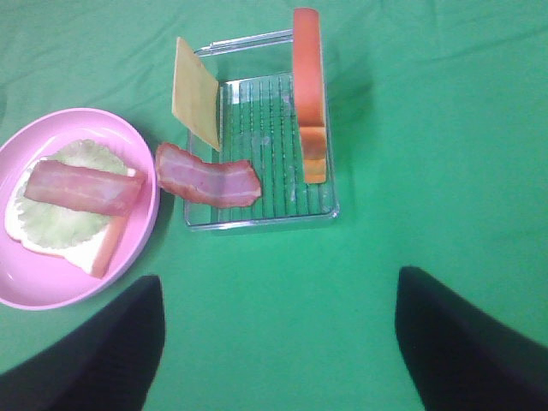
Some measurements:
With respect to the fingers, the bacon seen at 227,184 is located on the left.
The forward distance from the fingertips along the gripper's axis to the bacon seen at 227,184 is 0.30 meters.
